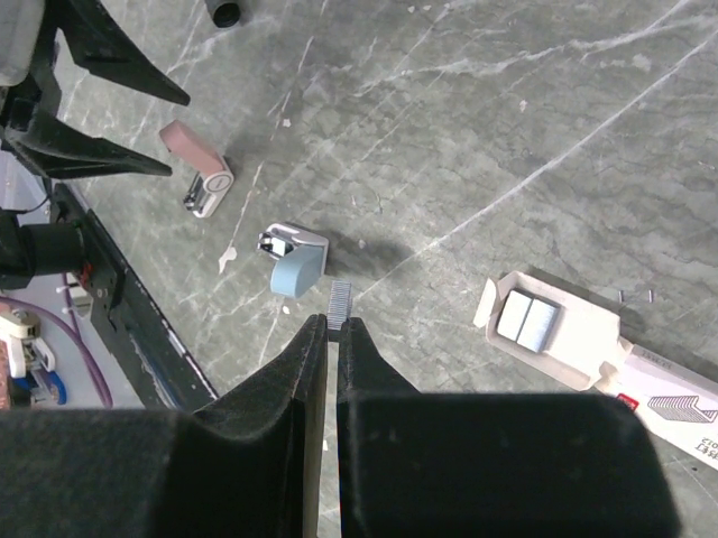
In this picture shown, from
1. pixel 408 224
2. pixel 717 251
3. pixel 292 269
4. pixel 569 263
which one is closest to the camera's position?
pixel 717 251

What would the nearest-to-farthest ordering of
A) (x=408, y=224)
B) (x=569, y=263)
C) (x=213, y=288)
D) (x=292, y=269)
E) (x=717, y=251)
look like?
1. (x=717, y=251)
2. (x=569, y=263)
3. (x=292, y=269)
4. (x=408, y=224)
5. (x=213, y=288)

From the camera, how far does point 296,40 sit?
0.34 metres

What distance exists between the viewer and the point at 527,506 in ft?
0.10

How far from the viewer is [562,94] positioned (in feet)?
0.78

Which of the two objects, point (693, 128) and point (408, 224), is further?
point (408, 224)

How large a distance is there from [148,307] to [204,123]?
0.708 feet

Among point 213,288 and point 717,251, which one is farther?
point 213,288

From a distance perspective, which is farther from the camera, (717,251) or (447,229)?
(447,229)

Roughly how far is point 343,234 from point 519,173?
0.13m

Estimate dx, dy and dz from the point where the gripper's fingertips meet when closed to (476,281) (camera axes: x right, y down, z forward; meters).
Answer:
(0.073, -0.011, 0.128)

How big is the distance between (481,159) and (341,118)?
0.351 feet

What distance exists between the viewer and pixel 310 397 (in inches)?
3.35

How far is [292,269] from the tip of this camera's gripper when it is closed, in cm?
13.4

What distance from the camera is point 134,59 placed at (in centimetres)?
30.6

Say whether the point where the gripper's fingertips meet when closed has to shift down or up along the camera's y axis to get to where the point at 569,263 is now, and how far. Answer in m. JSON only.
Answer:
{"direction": "up", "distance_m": 0.020}

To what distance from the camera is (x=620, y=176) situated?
0.22 metres

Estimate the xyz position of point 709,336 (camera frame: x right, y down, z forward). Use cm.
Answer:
(15.2, 2.9, 21.0)

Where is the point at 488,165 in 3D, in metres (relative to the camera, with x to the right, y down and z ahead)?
(0.070, -0.056, 0.265)

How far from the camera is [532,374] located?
0.861 ft

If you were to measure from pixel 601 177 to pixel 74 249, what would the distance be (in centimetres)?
57.6

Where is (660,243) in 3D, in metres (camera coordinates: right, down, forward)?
(0.135, -0.011, 0.218)

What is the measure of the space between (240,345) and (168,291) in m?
0.12

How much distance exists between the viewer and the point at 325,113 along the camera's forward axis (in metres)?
0.33

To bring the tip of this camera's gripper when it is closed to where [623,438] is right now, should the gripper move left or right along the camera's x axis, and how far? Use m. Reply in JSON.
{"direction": "right", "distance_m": 0.025}

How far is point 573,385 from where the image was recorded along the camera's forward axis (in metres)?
0.24

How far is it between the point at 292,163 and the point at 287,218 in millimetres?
41
